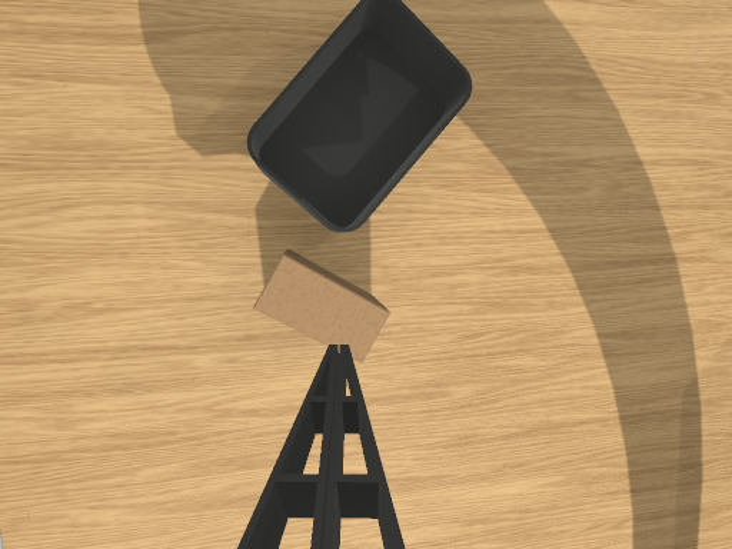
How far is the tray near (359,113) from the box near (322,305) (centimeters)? I get 12.4 centimetres.
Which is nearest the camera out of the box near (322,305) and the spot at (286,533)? The box near (322,305) is the nearer one.
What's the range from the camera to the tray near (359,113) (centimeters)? Roughly 24.2 centimetres.
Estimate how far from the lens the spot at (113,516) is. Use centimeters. Estimated at 24.8 centimetres.
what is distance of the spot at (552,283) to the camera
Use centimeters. Roughly 27.8 centimetres from the viewpoint.
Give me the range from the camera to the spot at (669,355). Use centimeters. It's roughly 29.9 centimetres from the lens.
